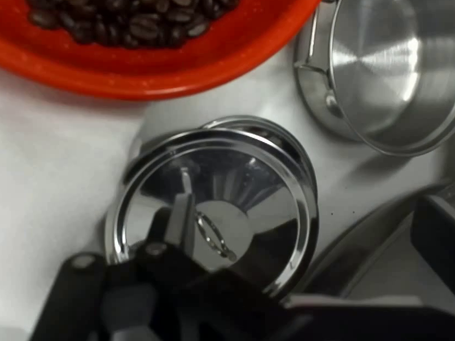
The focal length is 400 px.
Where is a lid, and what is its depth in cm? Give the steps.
Position in the image: (222, 164)
Endpoints: (127, 185), (316, 225)
Span in pixels = √((316 - 127)² + (225 - 185)²) = 193 px
True span ≈ 8.9 cm
Distance from the camera = focal length · true span / span in pixels = 400 · 8.9 / 193 = 18.4 cm
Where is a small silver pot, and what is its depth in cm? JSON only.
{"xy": [392, 98], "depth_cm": 23.1}
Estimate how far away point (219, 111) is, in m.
0.196
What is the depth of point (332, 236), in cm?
23.0
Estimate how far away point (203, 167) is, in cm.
18.4
